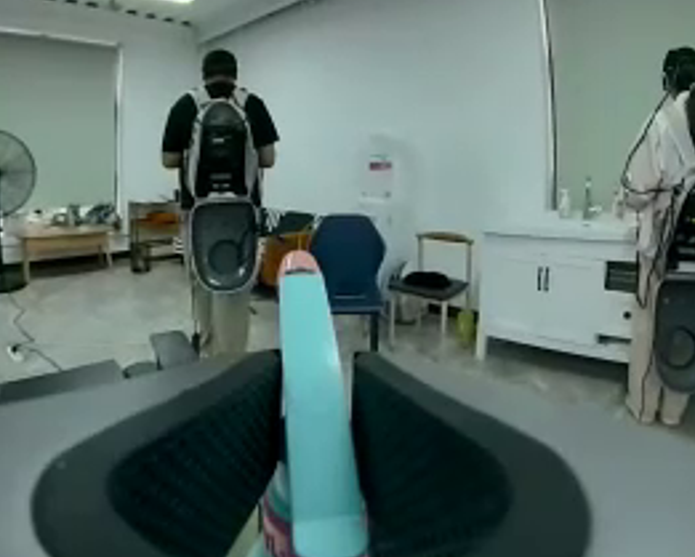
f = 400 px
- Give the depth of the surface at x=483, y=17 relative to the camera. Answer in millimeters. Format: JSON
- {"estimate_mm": 2214}
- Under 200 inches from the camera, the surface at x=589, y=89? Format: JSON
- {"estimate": true}
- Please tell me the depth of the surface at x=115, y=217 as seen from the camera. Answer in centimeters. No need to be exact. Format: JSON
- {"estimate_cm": 394}
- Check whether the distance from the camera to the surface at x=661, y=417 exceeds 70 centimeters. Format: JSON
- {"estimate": true}
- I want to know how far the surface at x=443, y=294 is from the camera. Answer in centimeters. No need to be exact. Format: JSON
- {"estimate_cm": 216}
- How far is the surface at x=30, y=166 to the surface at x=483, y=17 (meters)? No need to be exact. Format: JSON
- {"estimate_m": 3.80}
